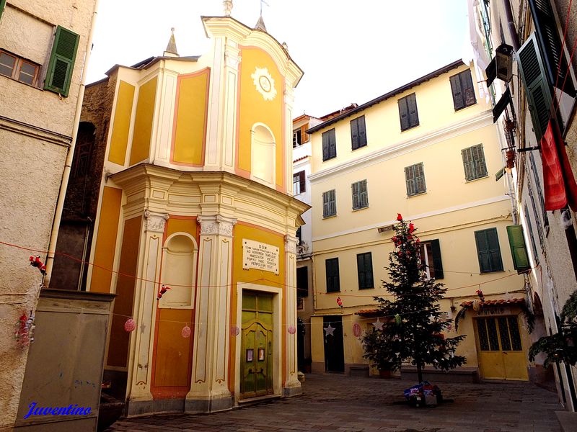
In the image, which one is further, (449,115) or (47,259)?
(449,115)

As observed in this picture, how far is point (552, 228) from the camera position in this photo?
19.2 feet

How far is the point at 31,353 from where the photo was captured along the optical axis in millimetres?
6293

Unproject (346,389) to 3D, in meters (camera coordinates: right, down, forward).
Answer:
(2.01, 6.04, 14.16)

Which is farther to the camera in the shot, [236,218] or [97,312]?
[236,218]

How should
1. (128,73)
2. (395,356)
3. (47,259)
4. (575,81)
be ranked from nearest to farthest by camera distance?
(575,81) → (47,259) → (395,356) → (128,73)

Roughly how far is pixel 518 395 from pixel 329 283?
33.2 ft

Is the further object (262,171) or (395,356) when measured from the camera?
(262,171)

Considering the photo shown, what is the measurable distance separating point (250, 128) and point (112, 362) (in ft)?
27.2

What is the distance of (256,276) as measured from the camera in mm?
12648

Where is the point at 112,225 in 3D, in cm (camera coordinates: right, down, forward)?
(-518, 29, 1199)

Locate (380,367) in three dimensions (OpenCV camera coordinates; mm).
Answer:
(2621, 4327, 11633)

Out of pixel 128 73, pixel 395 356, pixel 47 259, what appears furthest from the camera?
pixel 128 73

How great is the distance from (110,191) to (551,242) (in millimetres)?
11108

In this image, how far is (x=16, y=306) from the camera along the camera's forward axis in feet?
19.8

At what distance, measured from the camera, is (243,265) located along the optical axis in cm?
1230

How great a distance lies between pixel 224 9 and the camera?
14.1 metres

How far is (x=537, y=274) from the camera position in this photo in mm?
10836

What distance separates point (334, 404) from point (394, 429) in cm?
354

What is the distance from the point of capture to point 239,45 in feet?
46.3

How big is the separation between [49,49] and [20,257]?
3.77 meters

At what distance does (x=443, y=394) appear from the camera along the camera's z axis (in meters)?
12.3

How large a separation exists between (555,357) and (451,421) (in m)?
5.39
